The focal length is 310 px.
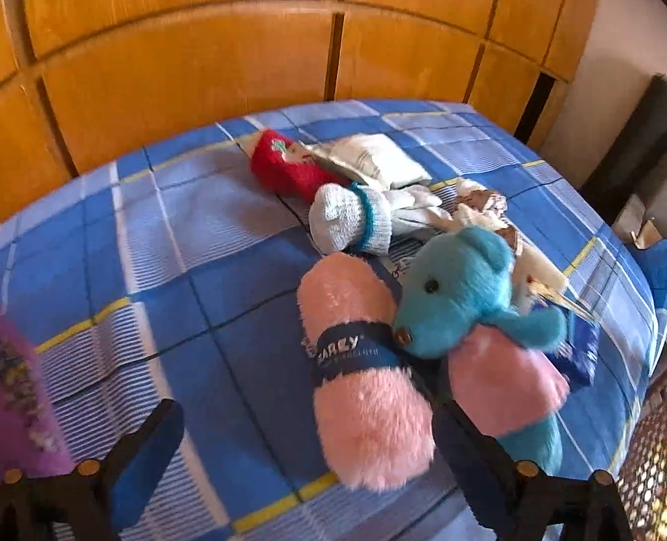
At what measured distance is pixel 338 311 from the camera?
16.3 cm

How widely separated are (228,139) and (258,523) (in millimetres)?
349

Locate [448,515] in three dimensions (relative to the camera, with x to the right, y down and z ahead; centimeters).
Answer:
(6.7, 13.0, 12.1)

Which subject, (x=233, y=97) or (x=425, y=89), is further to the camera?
(x=425, y=89)

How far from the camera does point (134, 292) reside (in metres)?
0.184

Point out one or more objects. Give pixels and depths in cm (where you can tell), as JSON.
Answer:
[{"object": "dark band", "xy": [358, 350]}, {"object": "red sock", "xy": [291, 167], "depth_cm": 24.2}, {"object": "blue teddy bear", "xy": [457, 298], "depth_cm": 13.9}, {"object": "blue checked bedspread", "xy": [190, 313], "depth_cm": 18.2}, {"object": "white sock roll", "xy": [351, 217], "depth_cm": 20.6}]

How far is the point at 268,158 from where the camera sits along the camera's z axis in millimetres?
246

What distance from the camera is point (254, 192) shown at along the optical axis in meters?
0.261

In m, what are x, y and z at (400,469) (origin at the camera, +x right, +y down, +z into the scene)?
(0.033, 0.090, 0.119)

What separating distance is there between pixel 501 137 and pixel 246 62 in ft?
1.384

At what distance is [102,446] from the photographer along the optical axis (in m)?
0.118

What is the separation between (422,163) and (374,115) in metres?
0.127

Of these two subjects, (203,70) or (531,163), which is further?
(531,163)

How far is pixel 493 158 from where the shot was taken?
1.269 ft

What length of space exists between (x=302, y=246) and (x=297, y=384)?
10.4cm

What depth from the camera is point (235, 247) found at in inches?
8.64

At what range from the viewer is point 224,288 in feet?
0.646

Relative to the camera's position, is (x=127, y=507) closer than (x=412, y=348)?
Yes
